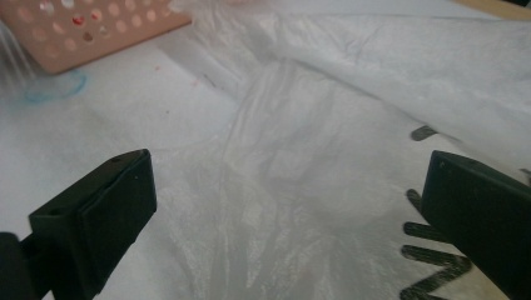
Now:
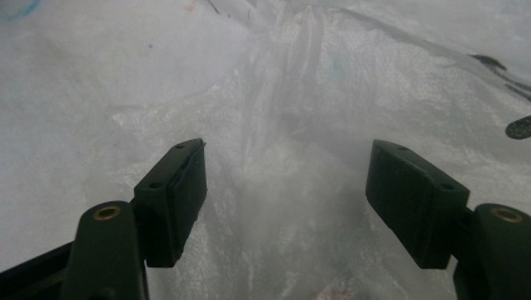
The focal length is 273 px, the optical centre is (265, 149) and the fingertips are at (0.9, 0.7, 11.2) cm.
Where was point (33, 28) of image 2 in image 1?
[81, 102]
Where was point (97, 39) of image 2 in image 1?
[128, 108]
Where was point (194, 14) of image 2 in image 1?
[197, 88]
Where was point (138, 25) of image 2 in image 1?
[157, 98]
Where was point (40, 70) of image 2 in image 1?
[88, 132]
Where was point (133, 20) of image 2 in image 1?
[154, 94]
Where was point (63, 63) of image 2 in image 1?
[104, 126]
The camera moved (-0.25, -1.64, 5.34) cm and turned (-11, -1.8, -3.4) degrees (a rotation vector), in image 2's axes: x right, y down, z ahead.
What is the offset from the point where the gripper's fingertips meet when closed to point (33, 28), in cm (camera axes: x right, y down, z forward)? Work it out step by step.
Same point in image 1: (81, 102)
Lens distortion: small
Corrected for the turn = (81, 102) rotated by (11, 1.8, 3.4) degrees = (88, 36)
Disparity in x = 88 − 33 = 55 px
Pixels from centre = 88 − 265 = -177 px
Depth = (focal length × move right − pixels from centre × move ahead) / disparity = (273 × (-0.25) − (-177) × 5.34) / 55 = (-68.25 − (-945.18)) / 55 = 876.93 / 55 = 15.9 cm
Right of the camera ≈ -13.6 cm
Down from the camera ≈ -7.2 cm
Offset = (right, down, depth) − fingertips = (-13.6, -7.2, 15.9) − (0.9, 0.7, 11.2) = (-14.5, -7.9, 4.7) cm
Between the fingers? no
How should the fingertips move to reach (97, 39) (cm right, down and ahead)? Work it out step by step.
Same point in image 1: (128, 108)
Lens distortion: small
Corrected for the turn = (128, 108) rotated by (11, 1.8, 3.4) degrees = (136, 45)
Disparity in x = 136 − 97 = 39 px
Pixels from centre = 136 − 265 = -129 px
Depth = (focal length × move right − pixels from centre × move ahead) / disparity = (273 × (-0.25) − (-129) × 5.34) / 39 = (-68.25 − (-688.86)) / 39 = 620.61 / 39 = 15.9 cm
Right of the camera = (x − centre x) × depth / focal length = (97 − 265) × 15.9 / 273 = -9.8 cm
Down from the camera = (y − centre y) × depth / focal length = (39 − 149) × 15.9 / 273 = -6.4 cm
Offset = (right, down, depth) − fingertips = (-9.8, -6.4, 15.9) − (0.9, 0.7, 11.2) = (-10.7, -7.1, 4.7) cm
Between the fingers? no
